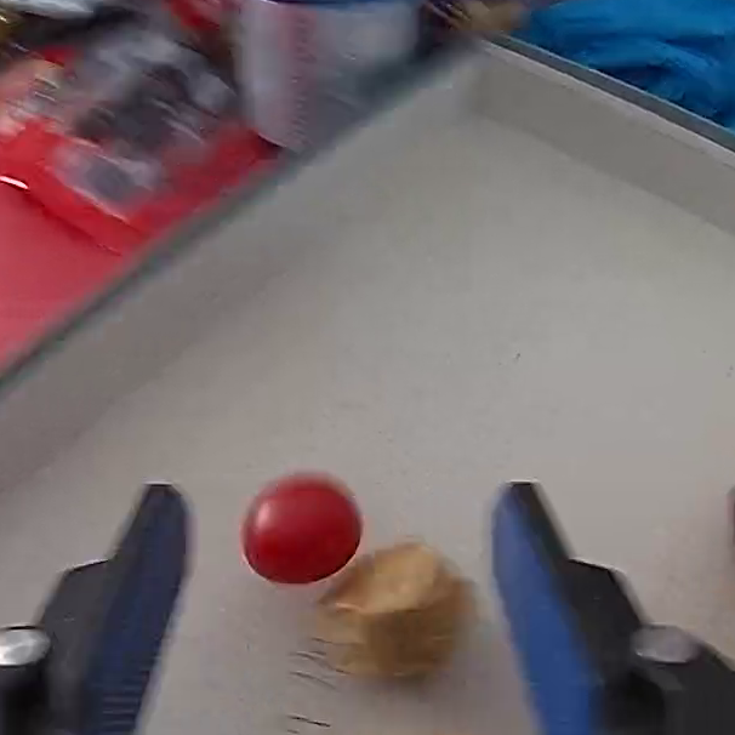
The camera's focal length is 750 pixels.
**Question:** Can you estimate how wide the small red tomato actually is? Give it in centimetres.
**Answer:** 2.3 centimeters

**Question:** Would you say the white tray or the small red tomato is farther from the camera?
**Answer:** the white tray

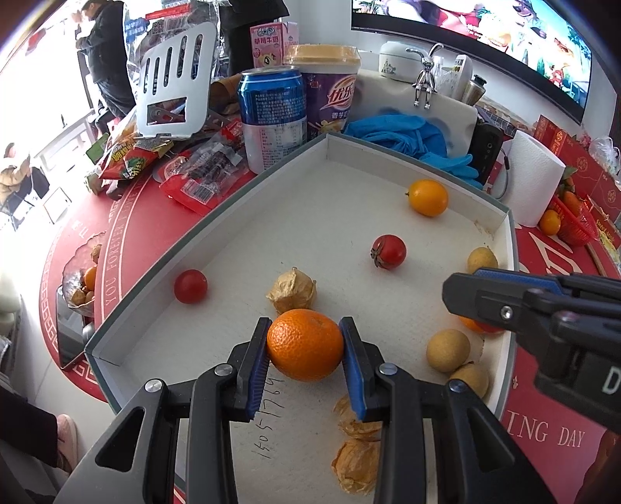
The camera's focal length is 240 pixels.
**Question:** Can you estimate how wide the mandarin actually is? Give it in centimetres.
**Answer:** 3.3 centimeters

**Question:** Would you say the mandarin or the purple cup is farther from the camera?
**Answer:** the purple cup

